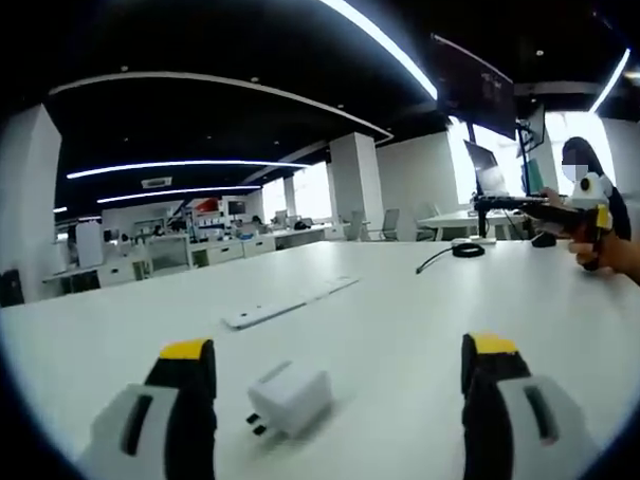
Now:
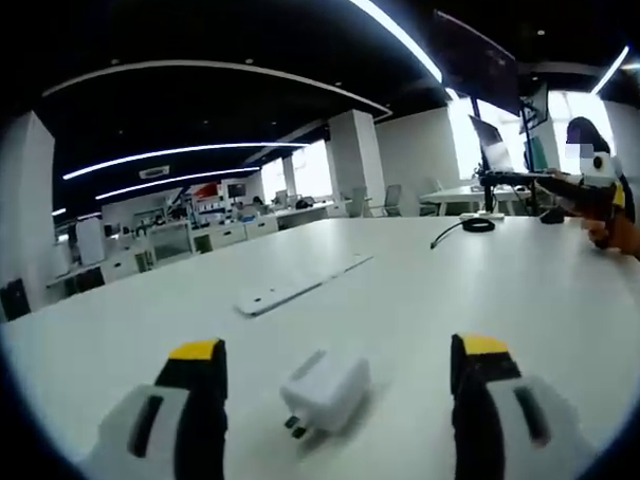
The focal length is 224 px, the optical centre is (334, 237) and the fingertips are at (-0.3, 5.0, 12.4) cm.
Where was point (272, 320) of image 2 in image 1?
[256, 334]
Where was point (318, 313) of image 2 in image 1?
[299, 330]
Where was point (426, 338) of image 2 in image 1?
[403, 361]
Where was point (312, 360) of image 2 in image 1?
[279, 368]
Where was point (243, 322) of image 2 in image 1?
[229, 334]
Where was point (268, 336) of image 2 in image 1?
[249, 348]
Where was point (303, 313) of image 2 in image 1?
[284, 329]
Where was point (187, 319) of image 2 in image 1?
[178, 327]
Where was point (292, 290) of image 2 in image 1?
[278, 307]
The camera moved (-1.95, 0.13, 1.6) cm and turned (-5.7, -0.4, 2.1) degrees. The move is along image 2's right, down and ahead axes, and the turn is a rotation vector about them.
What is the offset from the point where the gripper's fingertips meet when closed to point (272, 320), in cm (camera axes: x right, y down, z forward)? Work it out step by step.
Same point in image 1: (256, 334)
Lens distortion: too large to triangulate
Estimated depth ≈ 24.7 cm
Right of the camera ≈ -7.4 cm
Down from the camera ≈ 10.0 cm
Offset = (right, down, depth) − fingertips = (-7.4, 10.0, 24.7) − (-0.3, 5.0, 12.4) = (-7.1, 5.0, 12.3) cm
Would closing now pinch that exact spot? no
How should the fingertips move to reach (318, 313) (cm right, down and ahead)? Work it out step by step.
Same point in image 1: (299, 330)
Lens distortion: too large to triangulate
Estimated depth ≈ 25.5 cm
Right of the camera ≈ -1.8 cm
Down from the camera ≈ 9.1 cm
Offset = (right, down, depth) − fingertips = (-1.8, 9.1, 25.5) − (-0.3, 5.0, 12.4) = (-1.5, 4.1, 13.1) cm
Would closing now pinch that exact spot? no
